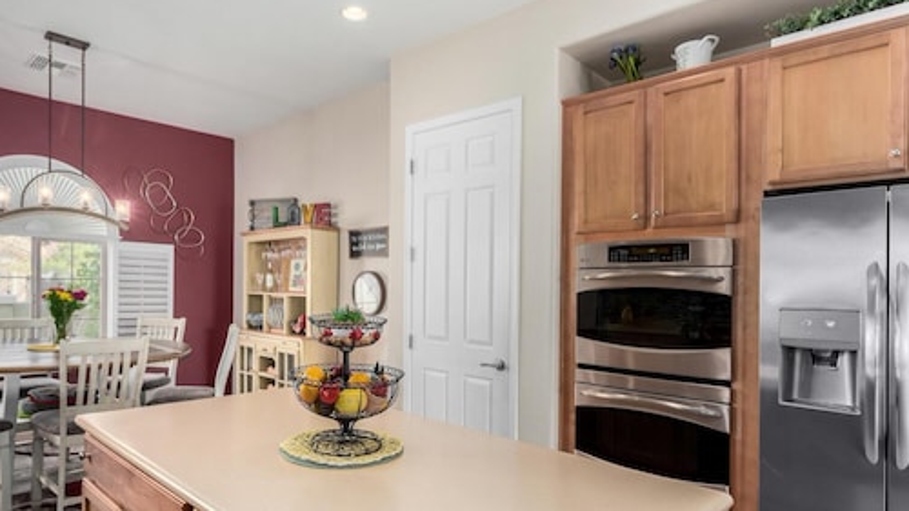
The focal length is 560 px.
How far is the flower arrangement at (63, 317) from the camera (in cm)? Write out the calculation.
Endpoints: (58, 286), (58, 343)
Actual span ≈ 37.6 cm
Span in the image = 343 − 286 = 57 px
Distance = focal length × actual span ÷ span in the image = 560 × 37.6 ÷ 57 = 369.4 cm
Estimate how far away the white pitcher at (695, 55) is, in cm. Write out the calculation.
Endpoints: (671, 56), (719, 41)
Actual span ≈ 22.6 cm
Span in the image = √((719 − 671)² + (56 − 41)²) = 50 px
Distance = focal length × actual span ÷ span in the image = 560 × 22.6 ÷ 50 = 253.1 cm
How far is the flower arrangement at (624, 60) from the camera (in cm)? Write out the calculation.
Endpoints: (627, 44), (627, 82)
Actual span ≈ 19.4 cm
Span in the image = 82 − 44 = 38 px
Distance = focal length × actual span ÷ span in the image = 560 × 19.4 ÷ 38 = 285.9 cm
